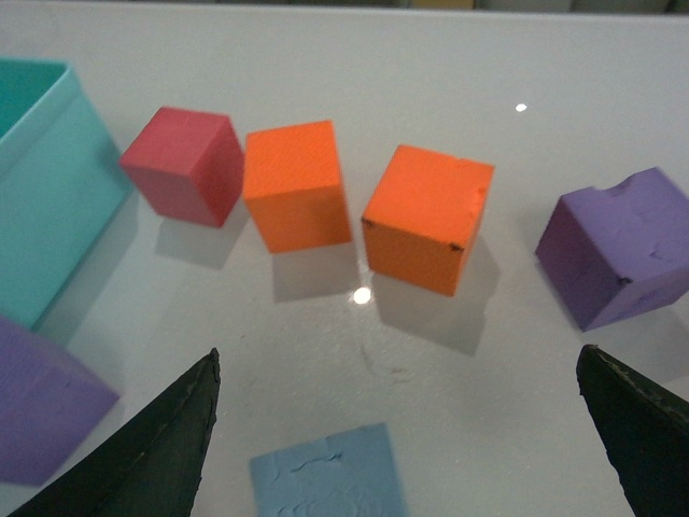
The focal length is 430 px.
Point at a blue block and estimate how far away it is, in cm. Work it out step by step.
Position in the image: (328, 472)
Endpoints: (253, 492), (395, 469)
Size in the image = sqrt((395 - 253)**2 + (492 - 469)**2) = 144 px
Real size ~ 5.9 cm
Depth = focal length * real size / size in the image = 430 * 5.9 / 144 = 17.6 cm
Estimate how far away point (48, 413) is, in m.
0.229
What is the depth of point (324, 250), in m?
0.313
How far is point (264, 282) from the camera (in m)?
0.306
